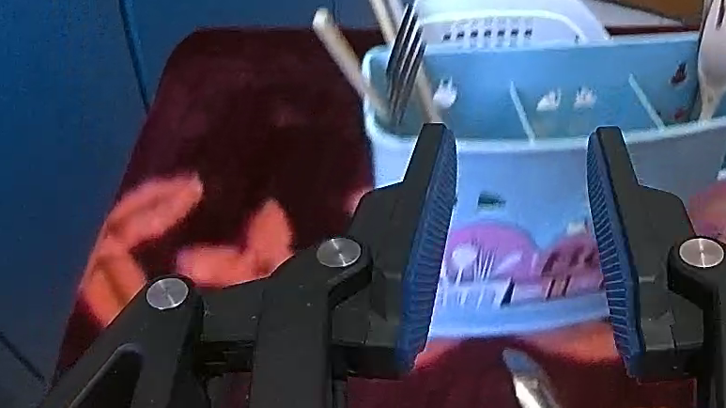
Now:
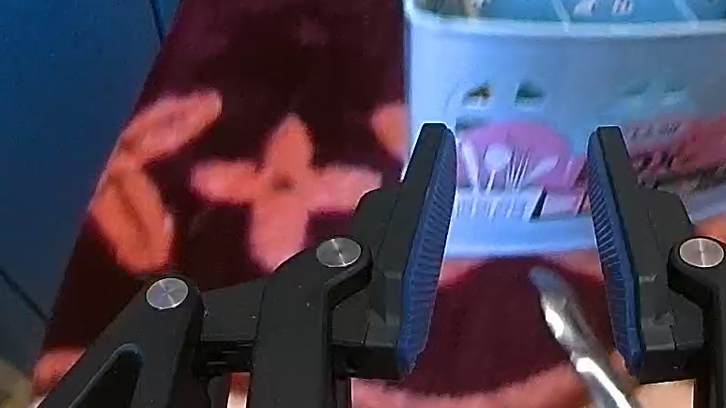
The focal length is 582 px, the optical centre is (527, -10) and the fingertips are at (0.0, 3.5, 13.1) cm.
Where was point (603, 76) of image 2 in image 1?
[562, 182]
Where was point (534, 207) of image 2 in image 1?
[504, 295]
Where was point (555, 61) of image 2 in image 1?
[513, 172]
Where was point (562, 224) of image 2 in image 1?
[532, 307]
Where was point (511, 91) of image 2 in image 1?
[473, 198]
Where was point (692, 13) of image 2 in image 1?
[653, 109]
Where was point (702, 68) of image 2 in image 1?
[661, 166]
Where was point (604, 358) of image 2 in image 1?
out of view
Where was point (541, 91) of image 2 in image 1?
[501, 198]
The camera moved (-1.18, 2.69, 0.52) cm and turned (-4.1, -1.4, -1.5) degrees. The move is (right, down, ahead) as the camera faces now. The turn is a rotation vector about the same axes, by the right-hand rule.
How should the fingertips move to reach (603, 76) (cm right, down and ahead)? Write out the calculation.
In image 1: (562, 182)
Lens distortion: too large to triangulate
Depth ≈ 21.6 cm
Right of the camera = (x - centre x) × depth / focal length = (603 - 527) × 21.6 / 582 = 2.8 cm
Down from the camera = (y - centre y) × depth / focal length = (76 - (-10)) × 21.6 / 582 = 3.2 cm
Offset = (right, down, depth) - fingertips = (2.8, 3.2, 21.6) - (0.0, 3.5, 13.1) = (2.8, -0.3, 8.5) cm
Between the fingers? no
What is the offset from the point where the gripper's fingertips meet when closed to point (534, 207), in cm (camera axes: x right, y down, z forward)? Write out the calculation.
In image 1: (504, 295)
Lens distortion: too large to triangulate
Depth ≈ 25.4 cm
Right of the camera ≈ 0.4 cm
Down from the camera ≈ 9.9 cm
Offset = (right, down, depth) - fingertips = (0.4, 9.9, 25.4) - (0.0, 3.5, 13.1) = (0.4, 6.4, 12.3) cm
Between the fingers? no
